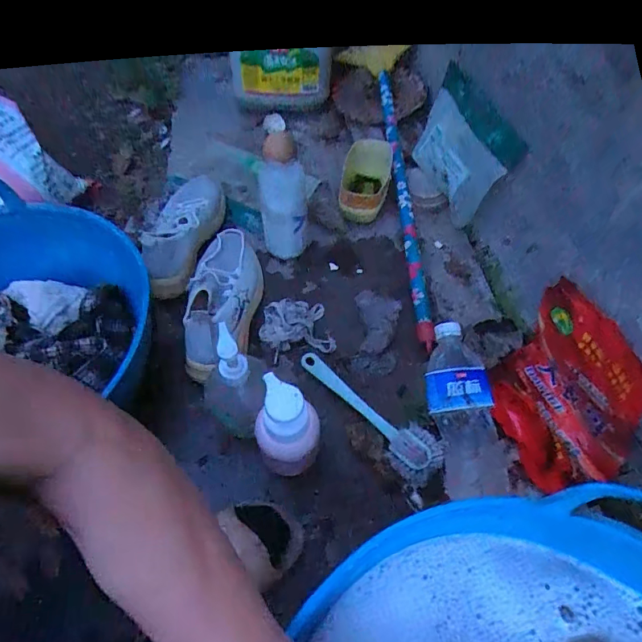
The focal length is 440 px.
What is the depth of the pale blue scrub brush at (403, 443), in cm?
54.7
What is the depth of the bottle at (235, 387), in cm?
48.4
